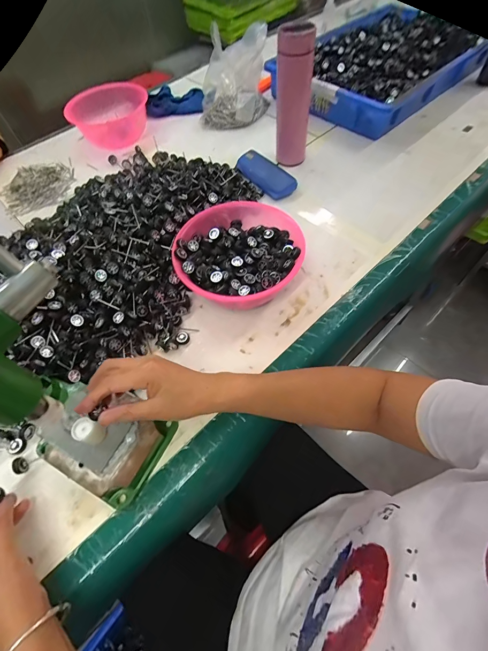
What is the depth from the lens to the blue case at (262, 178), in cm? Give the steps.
Opposite edges: (240, 156), (291, 194)
True span across the view ≈ 13.3 cm
Span in pixels = √((291 − 240)² + (194 − 156)²) = 64 px
Focal length ≈ 310 px
Distance = focal length × true span / span in pixels = 310 × 13.3 / 64 = 64.4 cm
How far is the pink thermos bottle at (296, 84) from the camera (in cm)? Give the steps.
Opposite edges: (297, 20), (291, 166)
True span across the view ≈ 28.3 cm
Span in pixels = √((297 − 291)² + (166 − 20)²) = 146 px
Distance = focal length × true span / span in pixels = 310 × 28.3 / 146 = 60.1 cm
